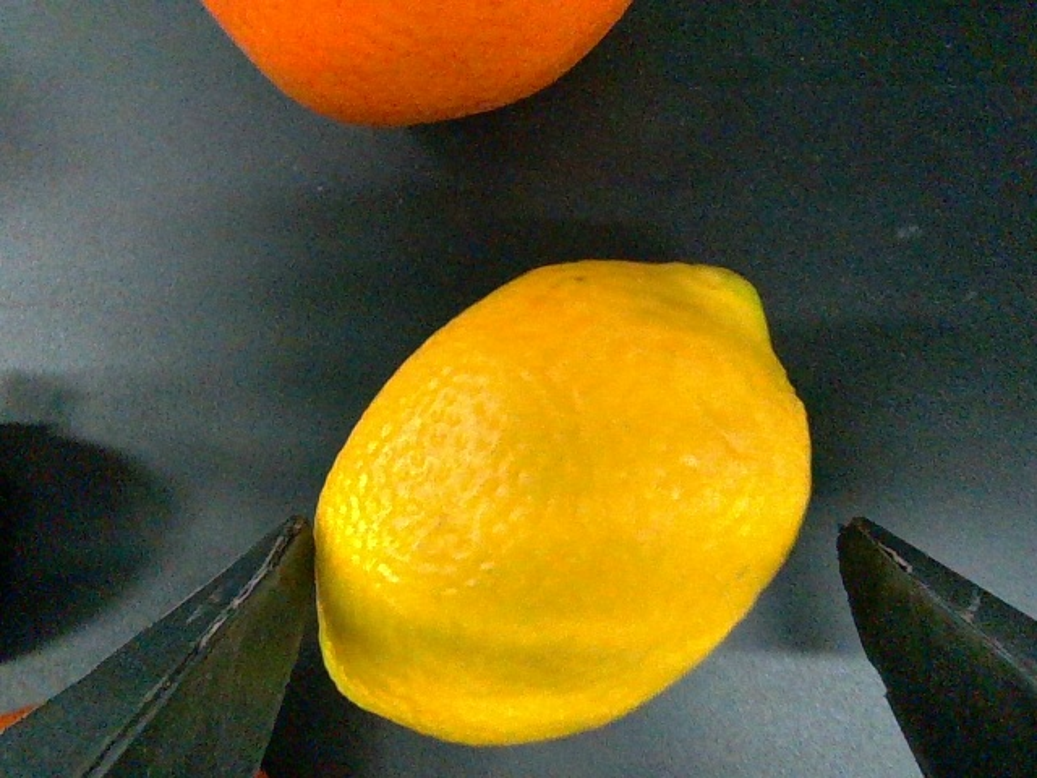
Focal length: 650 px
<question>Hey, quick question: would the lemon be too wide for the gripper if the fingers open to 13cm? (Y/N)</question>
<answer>N</answer>
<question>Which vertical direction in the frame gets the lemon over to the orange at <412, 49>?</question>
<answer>up</answer>
